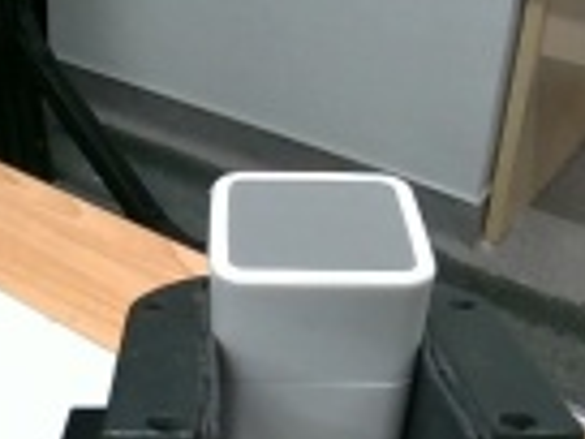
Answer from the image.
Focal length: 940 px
<question>What's the depth of the white square tube at pixel (316, 428) in this frame (cm)? Tell me briefly.</question>
<answer>Maybe 9 centimetres.</answer>
<question>How far does the camera sit from the spot at (10, 101) (cm)? Tell me briefly.</question>
<answer>Roughly 147 centimetres from the viewpoint.</answer>
<question>Which would the camera see as farther away: the spot at (406, 299) or the spot at (552, 101)? Tell me briefly.</question>
<answer>Looks like the spot at (552, 101).</answer>
<question>Along the viewing direction, how far away is the spot at (311, 372) (cm)? Tell me briefly.</question>
<answer>Maybe 9 centimetres.</answer>
<question>How far away does the spot at (483, 157) sit from the point where this was shot (cm)? Tell me briefly.</question>
<answer>144 centimetres.</answer>
<question>what's the gap in depth from the spot at (372, 238) to the spot at (569, 294)
In cm, please. Tell me briefly.</question>
<answer>Roughly 134 centimetres.</answer>
<question>How far is the spot at (10, 101) to the white square tube at pixel (316, 428) (cm)? Tell me briefly.</question>
<answer>Estimated: 146 centimetres.</answer>
